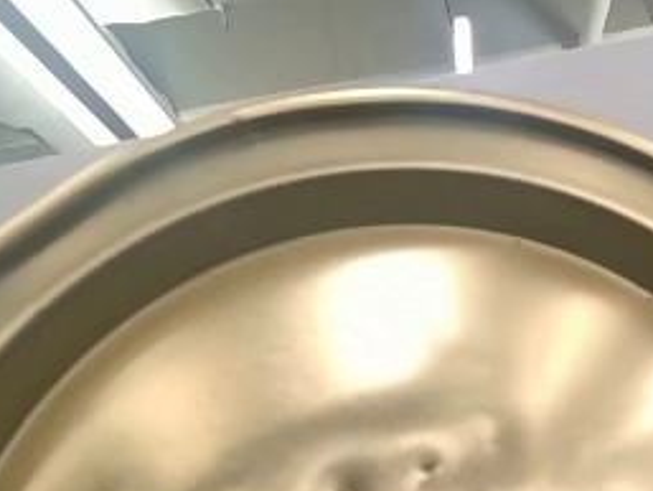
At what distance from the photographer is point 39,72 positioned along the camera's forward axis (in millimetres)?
2778

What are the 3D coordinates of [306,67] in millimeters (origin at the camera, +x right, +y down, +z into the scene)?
(-45, -500, 2954)

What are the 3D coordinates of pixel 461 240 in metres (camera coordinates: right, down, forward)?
(0.021, -0.001, 0.154)

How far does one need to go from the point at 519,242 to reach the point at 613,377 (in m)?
0.026

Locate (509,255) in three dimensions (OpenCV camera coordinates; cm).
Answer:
(2.8, 0.1, 15.2)

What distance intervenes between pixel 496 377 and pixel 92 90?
2857 millimetres

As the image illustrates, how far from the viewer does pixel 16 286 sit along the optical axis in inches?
5.84

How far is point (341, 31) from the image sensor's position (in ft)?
9.743

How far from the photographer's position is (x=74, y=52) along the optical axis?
9.070 feet

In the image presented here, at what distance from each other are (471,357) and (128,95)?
296.1 centimetres

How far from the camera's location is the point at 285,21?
301.3 centimetres

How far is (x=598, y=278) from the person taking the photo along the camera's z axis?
14.9cm

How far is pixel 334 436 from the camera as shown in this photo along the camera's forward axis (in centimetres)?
14.4

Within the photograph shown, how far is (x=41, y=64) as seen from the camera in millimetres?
2733

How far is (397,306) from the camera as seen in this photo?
15.1cm
